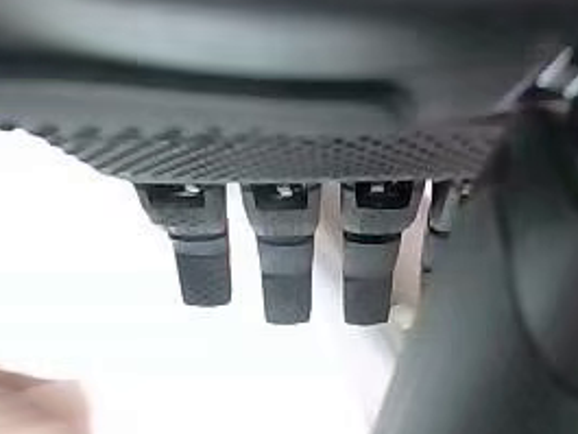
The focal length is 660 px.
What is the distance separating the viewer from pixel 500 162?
6.3 cm

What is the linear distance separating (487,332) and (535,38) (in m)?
0.02

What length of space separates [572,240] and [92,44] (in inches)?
1.60

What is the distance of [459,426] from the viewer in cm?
6.2

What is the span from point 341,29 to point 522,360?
3.1 cm

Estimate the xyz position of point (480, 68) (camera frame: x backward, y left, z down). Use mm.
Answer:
(-57, -16, -12)

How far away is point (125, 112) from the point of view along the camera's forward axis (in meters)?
0.07

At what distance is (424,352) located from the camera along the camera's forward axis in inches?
2.66

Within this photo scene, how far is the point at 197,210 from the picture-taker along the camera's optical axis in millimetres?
129

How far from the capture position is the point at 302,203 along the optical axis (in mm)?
133

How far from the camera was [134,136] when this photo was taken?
0.07 metres

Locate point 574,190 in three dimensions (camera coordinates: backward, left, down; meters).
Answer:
(-0.054, -0.023, -0.002)

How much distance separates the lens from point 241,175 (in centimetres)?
8.6

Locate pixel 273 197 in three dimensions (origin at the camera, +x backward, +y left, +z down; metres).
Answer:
(-0.131, 0.003, -0.003)

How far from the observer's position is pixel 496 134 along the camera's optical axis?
0.07 m
